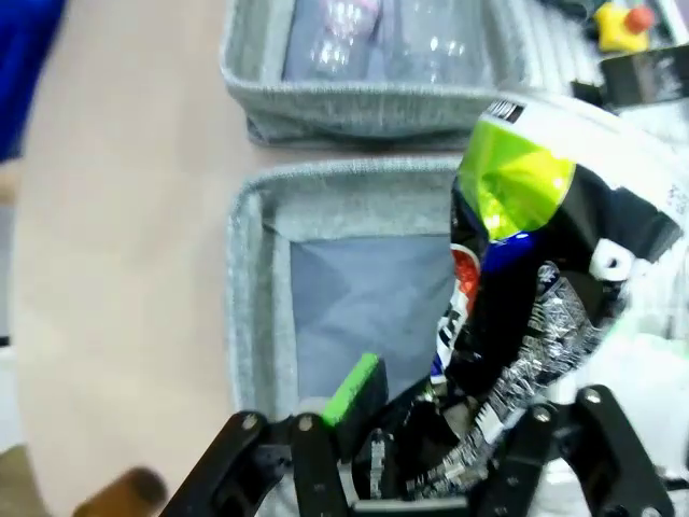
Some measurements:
From the viewpoint of this photo, point (x=617, y=231) is 7.2 cm away.
The photo places point (x=605, y=391) at a depth of 9.9 cm.
The z-distance from the camera to point (x=353, y=313) is 32.5 cm.
The distance between the lens and point (x=478, y=42) is 27.6 cm.
Comparing point (x=511, y=394) and point (x=432, y=355), the smaller distance from the camera belongs to point (x=511, y=394).
